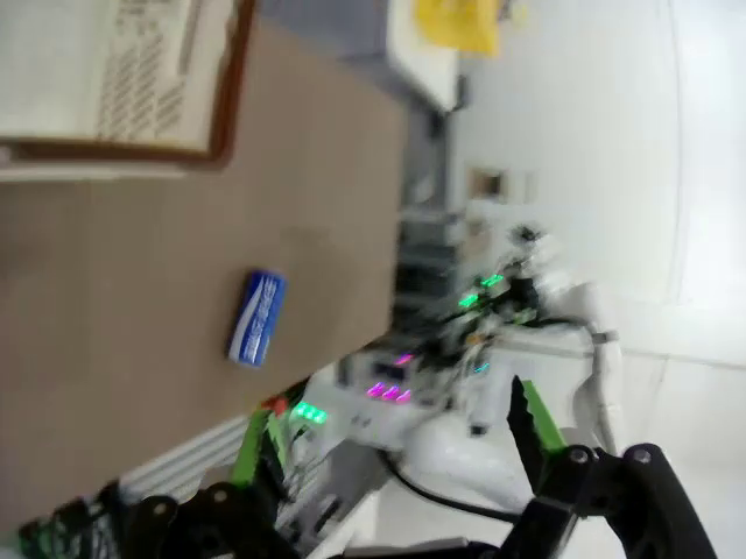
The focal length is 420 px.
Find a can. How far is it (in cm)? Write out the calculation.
Location: (257, 317)
Edge pixels: (243, 363), (269, 271)
Apparent size = √((269 − 243)² + (363 − 271)²) = 96 px
True size ≈ 12.9 cm
Distance = focal length × true size ÷ apparent size = 420 × 12.9 ÷ 96 = 56.4 cm
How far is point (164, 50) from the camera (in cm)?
19.2
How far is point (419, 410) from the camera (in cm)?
92.2
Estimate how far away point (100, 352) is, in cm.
37.2
